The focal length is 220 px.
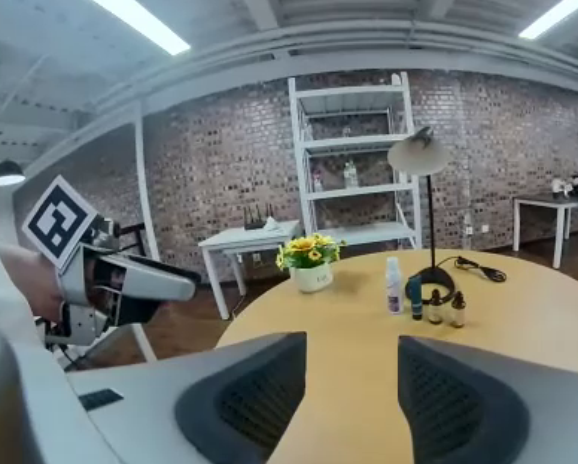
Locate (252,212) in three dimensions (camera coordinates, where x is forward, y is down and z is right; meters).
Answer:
(2.706, -0.224, -0.430)

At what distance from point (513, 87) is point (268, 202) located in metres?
3.508

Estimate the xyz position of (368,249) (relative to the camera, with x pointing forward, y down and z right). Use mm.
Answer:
(2438, 211, 896)

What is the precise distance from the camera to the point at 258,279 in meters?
2.883

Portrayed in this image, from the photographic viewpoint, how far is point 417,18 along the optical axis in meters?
1.470

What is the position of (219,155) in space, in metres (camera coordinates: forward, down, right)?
(2.680, -0.887, -0.851)

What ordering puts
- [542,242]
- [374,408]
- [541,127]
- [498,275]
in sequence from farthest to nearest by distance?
[542,242] > [541,127] > [498,275] > [374,408]

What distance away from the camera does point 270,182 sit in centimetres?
259.1

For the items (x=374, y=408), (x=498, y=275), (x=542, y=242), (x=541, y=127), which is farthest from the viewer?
(x=542, y=242)

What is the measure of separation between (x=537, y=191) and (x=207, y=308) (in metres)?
4.389

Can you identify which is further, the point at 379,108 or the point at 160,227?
the point at 160,227

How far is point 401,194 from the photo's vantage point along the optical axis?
7.370 feet

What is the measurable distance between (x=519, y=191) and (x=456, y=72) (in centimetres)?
175.2

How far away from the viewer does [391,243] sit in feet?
7.787

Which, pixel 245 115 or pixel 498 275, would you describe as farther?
pixel 245 115

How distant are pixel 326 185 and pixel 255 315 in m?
1.987

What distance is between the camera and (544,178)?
1.677 m

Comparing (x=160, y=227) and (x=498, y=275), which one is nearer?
(x=498, y=275)

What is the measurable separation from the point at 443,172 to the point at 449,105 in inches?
32.68

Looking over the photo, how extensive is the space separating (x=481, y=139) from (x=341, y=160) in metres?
1.758

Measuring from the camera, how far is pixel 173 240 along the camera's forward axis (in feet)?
10.011

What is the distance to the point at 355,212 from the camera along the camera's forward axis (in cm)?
242.3

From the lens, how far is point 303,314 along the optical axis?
0.605 meters
